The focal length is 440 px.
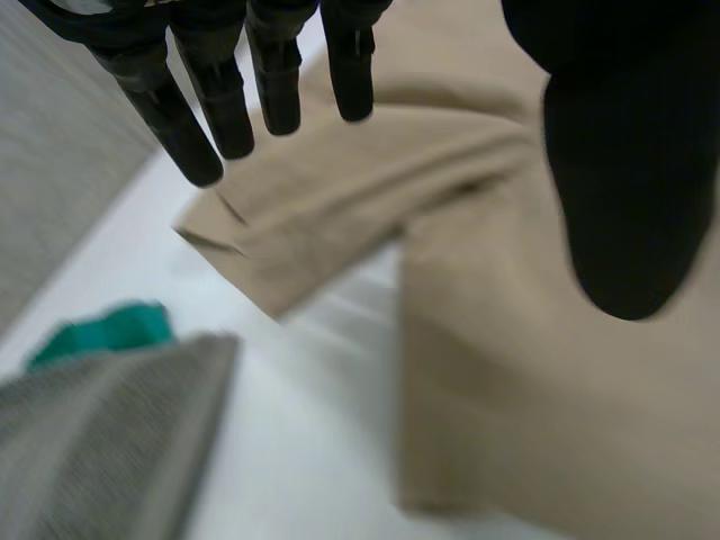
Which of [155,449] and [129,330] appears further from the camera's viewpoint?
[129,330]

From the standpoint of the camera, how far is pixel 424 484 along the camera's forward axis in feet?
0.64

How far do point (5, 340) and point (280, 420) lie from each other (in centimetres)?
52.0

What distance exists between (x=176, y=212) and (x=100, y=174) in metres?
0.18

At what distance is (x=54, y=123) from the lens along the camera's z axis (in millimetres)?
554

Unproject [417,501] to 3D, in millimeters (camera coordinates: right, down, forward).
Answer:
(25, 100, 193)

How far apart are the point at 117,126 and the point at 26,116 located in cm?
10.2

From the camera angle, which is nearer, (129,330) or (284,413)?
(284,413)

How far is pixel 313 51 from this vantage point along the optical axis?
53.7 cm

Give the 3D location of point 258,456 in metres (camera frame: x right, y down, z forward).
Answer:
(-0.059, 0.104, 0.252)

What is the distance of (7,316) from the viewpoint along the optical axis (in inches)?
22.37

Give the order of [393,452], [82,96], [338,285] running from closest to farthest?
[393,452]
[338,285]
[82,96]

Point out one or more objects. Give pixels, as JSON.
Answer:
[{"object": "folded-over leg", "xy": [314, 214]}]

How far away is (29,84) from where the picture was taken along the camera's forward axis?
528mm

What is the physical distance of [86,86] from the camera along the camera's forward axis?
0.57m

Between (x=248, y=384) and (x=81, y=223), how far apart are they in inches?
18.36

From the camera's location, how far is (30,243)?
567 mm

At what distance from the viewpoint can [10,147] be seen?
1.738ft
